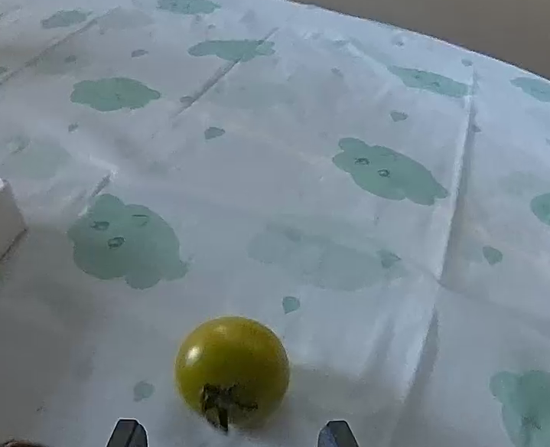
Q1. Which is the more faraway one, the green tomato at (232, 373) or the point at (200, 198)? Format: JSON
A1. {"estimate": "point at (200, 198)"}

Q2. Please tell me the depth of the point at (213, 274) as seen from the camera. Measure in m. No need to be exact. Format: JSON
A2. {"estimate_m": 0.20}

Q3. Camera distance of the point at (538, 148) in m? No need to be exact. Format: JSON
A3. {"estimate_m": 0.29}

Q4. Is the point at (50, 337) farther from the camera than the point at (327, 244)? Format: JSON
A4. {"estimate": false}

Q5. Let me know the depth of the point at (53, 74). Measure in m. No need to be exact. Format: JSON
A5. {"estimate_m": 0.33}

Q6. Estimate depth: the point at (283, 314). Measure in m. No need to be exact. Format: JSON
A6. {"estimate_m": 0.18}

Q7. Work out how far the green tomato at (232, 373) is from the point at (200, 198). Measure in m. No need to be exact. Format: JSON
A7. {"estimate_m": 0.11}

